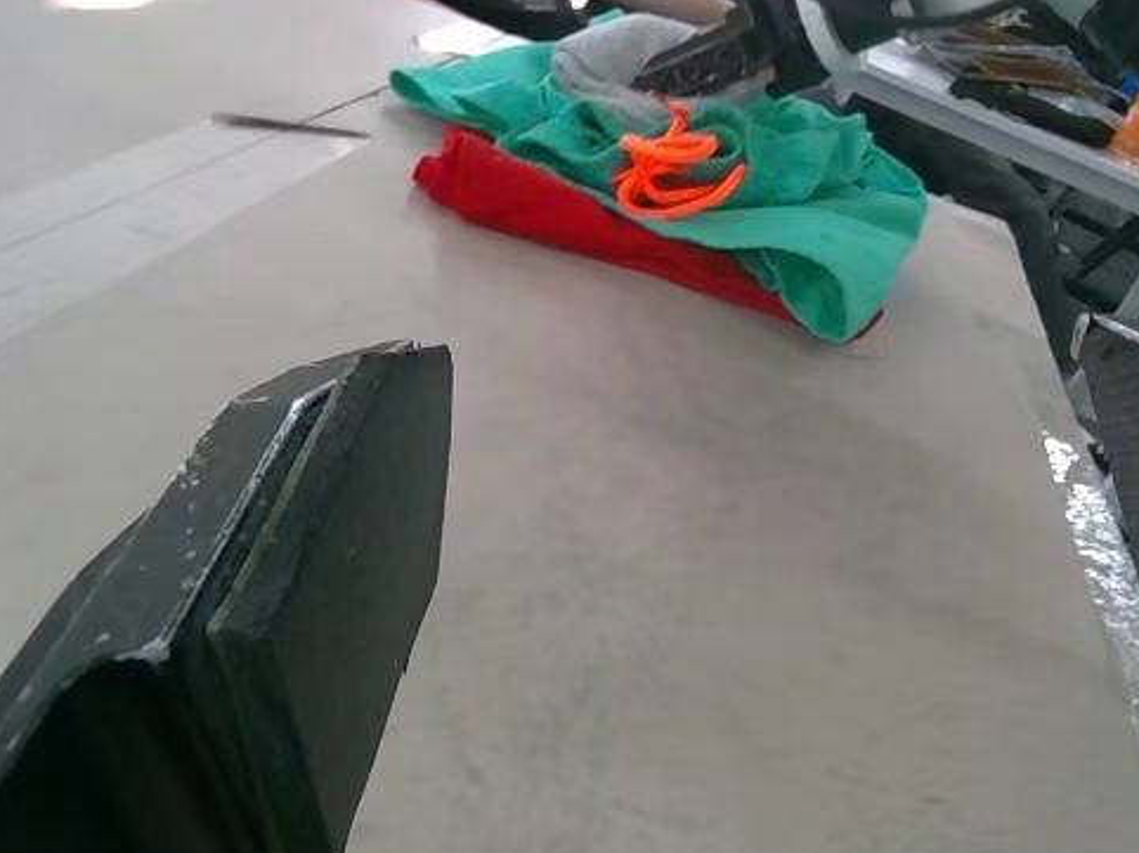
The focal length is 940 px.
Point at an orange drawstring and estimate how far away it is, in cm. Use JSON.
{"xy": [651, 187], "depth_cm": 41.0}
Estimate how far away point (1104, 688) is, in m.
0.271
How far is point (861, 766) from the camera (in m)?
0.220
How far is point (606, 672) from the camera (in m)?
0.222
